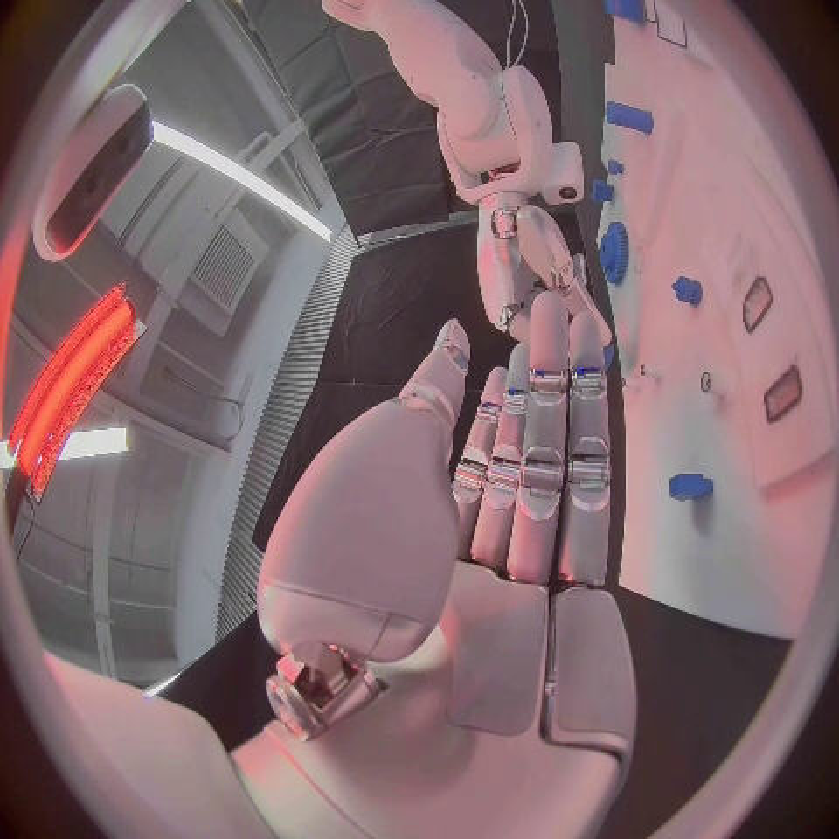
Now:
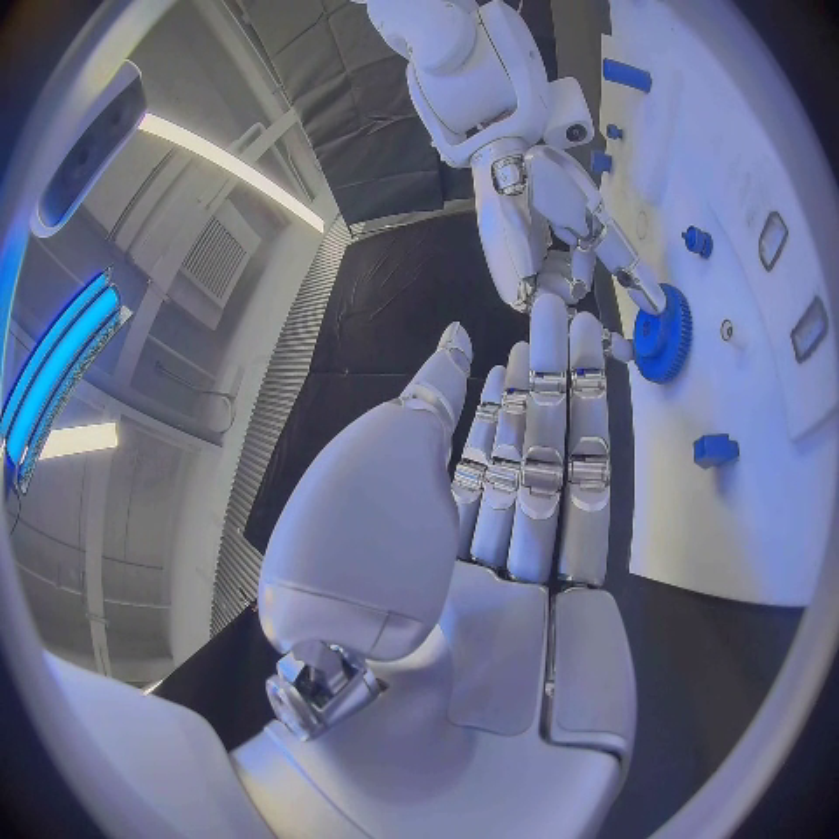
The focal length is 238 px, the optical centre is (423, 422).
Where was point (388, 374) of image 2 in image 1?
[395, 385]
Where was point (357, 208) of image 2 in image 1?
[364, 220]
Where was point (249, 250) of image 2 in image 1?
[257, 259]
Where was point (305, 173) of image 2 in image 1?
[311, 182]
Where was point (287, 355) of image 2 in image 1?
[295, 363]
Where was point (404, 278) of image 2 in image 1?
[411, 290]
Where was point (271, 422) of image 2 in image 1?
[279, 429]
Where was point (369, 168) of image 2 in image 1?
[376, 181]
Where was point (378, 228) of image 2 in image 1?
[385, 239]
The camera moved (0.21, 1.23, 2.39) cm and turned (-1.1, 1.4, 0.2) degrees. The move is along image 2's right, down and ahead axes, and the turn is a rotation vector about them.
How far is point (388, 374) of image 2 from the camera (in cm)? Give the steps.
In image 1: (395, 385)
Lens distortion: too large to triangulate
Depth by eye ≈ 94.2 cm
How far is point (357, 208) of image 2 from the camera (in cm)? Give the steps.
In image 1: (364, 220)
Lens distortion: too large to triangulate
Depth by eye ≈ 113.8 cm
